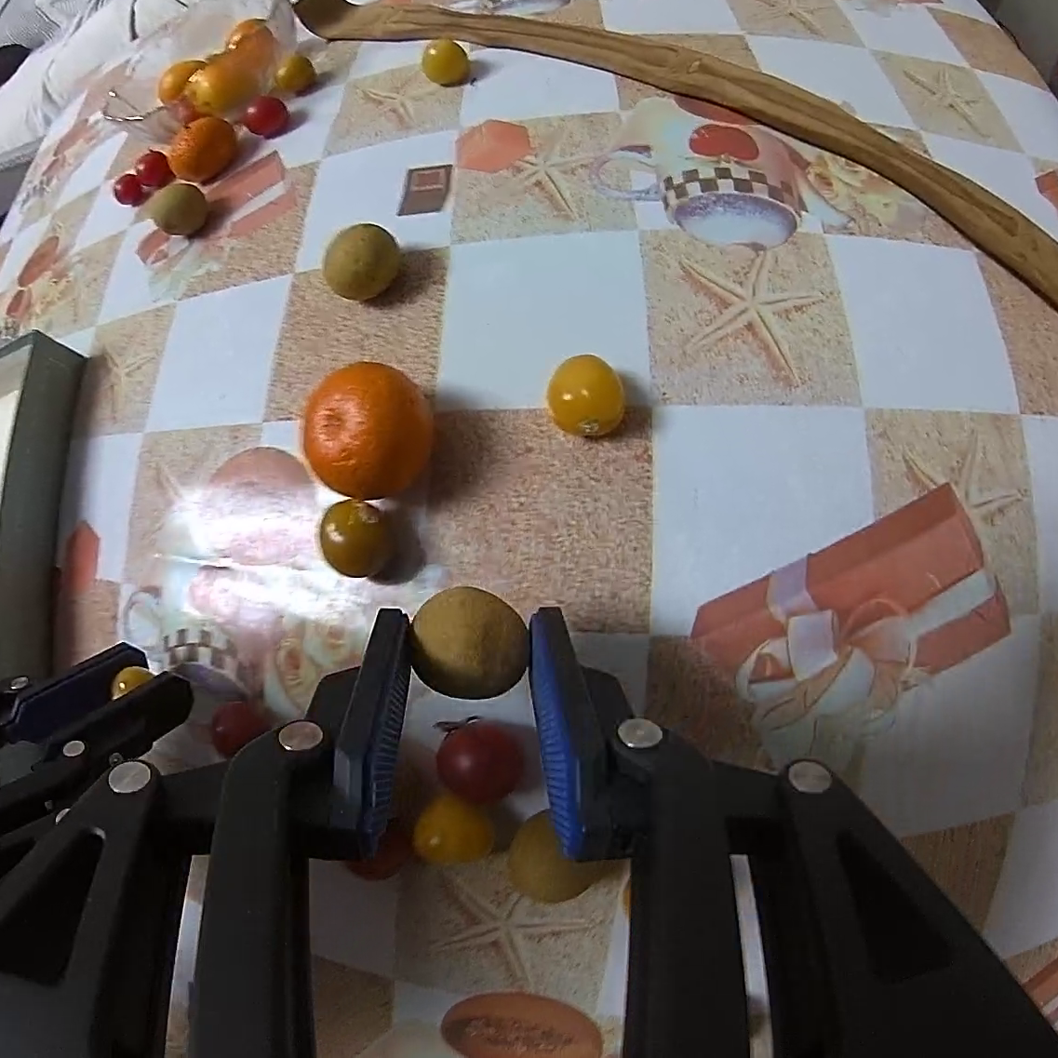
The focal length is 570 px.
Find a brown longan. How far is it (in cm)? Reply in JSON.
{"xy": [469, 642], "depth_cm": 11.1}
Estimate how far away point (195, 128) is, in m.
0.223
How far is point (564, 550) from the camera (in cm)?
15.5
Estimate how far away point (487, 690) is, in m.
0.112
